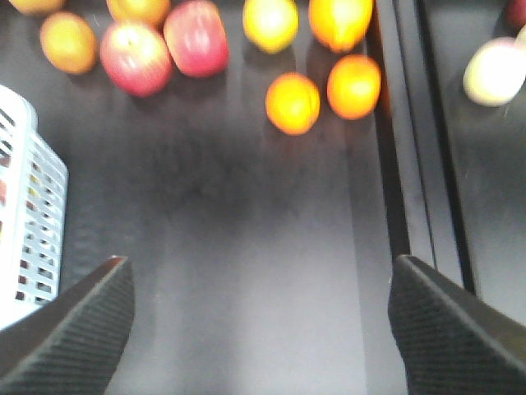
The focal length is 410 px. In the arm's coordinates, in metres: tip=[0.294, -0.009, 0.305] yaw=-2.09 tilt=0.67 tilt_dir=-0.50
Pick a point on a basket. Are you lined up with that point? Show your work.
Basket: at (34, 174)
Where the gripper would land, going straight down: (261, 306)
Offset right in the image ≈ -0.264 m
Offset up in the image ≈ 0.139 m
Image right, in the arm's axes = (cos(yaw), sin(yaw)) = (cos(-2.09), sin(-2.09)) = (-0.496, -0.868)
Image up, in the arm's axes = (-sin(yaw), cos(yaw)) = (0.868, -0.496)
Move = offset right · image right + offset up · image up = -0.264 · (-0.496, -0.868) + 0.139 · (0.868, -0.496) = (0.252, 0.160) m
New position = tip + move = (0.294, -0.009) + (0.252, 0.160) = (0.546, 0.151) m
Length of the move = √(0.252² + 0.160²) = 0.299 m
Lined up (within 0.02 m)? 0.299 ≥ 0.02, so no
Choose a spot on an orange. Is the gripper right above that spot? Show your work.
Orange: at (292, 95)
Where the gripper would land, going straight down: (261, 306)
Offset right in the image ≈ 0.036 m
Offset up in the image ≈ 0.266 m
Image right, in the arm's axes = (cos(yaw), sin(yaw)) = (cos(-2.09), sin(-2.09)) = (-0.496, -0.868)
Image up, in the arm's axes = (-sin(yaw), cos(yaw)) = (0.868, -0.496)
Move = offset right · image right + offset up · image up = 0.036 · (-0.496, -0.868) + 0.266 · (0.868, -0.496) = (0.213, -0.163) m
New position = tip + move = (0.294, -0.009) + (0.213, -0.163) = (0.507, -0.172) m
Length of the move = √(0.213² + (-0.163)²) = 0.268 m
Lined up (within 0.02 m)? 0.268 ≥ 0.02, so no
